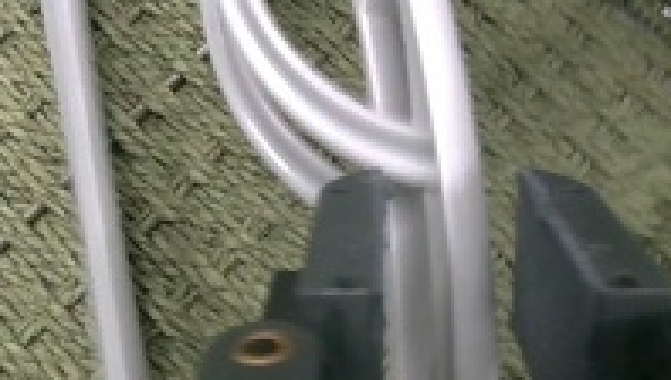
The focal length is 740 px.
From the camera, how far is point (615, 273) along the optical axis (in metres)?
0.070

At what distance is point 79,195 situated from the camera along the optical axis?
0.195 m

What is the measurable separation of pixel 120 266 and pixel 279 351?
0.133 m

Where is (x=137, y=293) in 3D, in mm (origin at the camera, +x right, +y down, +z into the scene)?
(-50, 26, 192)

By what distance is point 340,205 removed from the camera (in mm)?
89

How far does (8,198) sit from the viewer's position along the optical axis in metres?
0.200

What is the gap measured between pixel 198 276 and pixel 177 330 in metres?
0.014

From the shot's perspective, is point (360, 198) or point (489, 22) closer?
point (360, 198)

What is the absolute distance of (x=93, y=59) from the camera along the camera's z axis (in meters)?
0.208

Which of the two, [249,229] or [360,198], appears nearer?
[360,198]

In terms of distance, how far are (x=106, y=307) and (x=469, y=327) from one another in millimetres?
121

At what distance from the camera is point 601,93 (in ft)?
0.645

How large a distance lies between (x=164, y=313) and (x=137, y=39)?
0.077 m

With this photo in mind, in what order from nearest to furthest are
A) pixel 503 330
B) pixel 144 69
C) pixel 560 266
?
pixel 560 266 → pixel 503 330 → pixel 144 69

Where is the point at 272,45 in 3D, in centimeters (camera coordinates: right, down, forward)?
(-0.8, -2.0, 10.1)

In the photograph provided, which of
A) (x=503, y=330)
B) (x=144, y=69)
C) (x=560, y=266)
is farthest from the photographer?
(x=144, y=69)

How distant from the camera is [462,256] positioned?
0.295ft

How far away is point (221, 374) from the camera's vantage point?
6.5cm

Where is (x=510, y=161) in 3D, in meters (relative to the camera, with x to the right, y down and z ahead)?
(0.047, -0.008, 0.194)

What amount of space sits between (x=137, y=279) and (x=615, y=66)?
0.140 meters

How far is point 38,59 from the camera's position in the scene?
210 mm

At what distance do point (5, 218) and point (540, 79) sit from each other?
0.147 metres

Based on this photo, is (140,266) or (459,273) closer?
(459,273)
